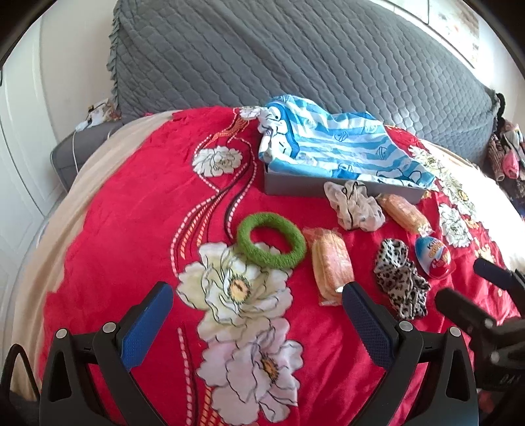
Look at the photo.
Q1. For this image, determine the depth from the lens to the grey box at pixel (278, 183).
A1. around 28.4 centimetres

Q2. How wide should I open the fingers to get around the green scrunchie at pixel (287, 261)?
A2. around 8.3 centimetres

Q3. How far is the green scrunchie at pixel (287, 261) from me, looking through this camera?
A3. around 21.1 centimetres

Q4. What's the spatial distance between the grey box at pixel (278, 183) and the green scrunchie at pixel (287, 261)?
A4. around 12.1 centimetres

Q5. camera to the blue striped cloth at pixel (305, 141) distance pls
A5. around 41.8 centimetres

